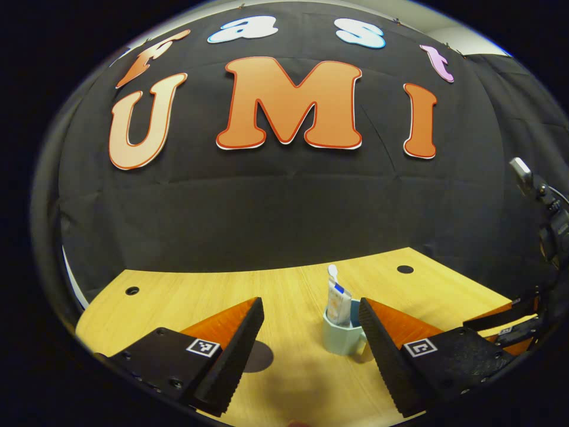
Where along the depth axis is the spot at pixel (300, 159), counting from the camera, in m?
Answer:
About 0.480 m.
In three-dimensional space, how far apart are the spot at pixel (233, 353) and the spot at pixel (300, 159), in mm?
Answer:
~481 mm
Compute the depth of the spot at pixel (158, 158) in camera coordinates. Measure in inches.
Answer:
I'd estimate 16.8 in.
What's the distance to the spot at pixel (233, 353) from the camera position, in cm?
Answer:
Depth: 7.2 cm.
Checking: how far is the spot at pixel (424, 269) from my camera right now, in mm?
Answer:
Somewhere near 486 mm.
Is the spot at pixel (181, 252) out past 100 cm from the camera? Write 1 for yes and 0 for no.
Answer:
0
